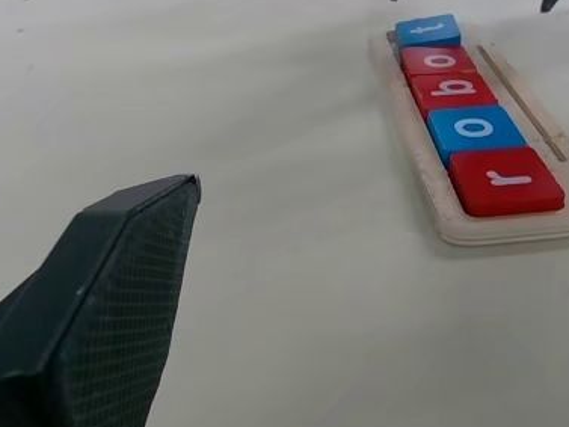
Input: Looking at this photo, would you say point (444, 257) is nearer to the camera than point (353, 88)?
Output: yes
Input: How much distance separates the camera from point (447, 257) in centimeters? No need to be exact.
Output: roughly 17 centimetres
Input: At what distance from the camera does point (344, 246) appear in centimeters? No need to be exact.
Output: roughly 18 centimetres
Input: What's the camera depth reading for point (367, 270) in centimeters? No need to be exact.
Output: roughly 17 centimetres
Input: Please tell me the depth of point (494, 216) as seen from the camera. Measure in centimeters. No need to be exact.
Output: roughly 18 centimetres
Input: If you measured straight from point (367, 270) to point (427, 177) with a ruler, what would you get in centimeters? No need to be exact.
Output: roughly 5 centimetres
Input: Where along the depth axis is point (427, 177), counting from the camera in centimeters? No need to be exact.
Output: roughly 20 centimetres
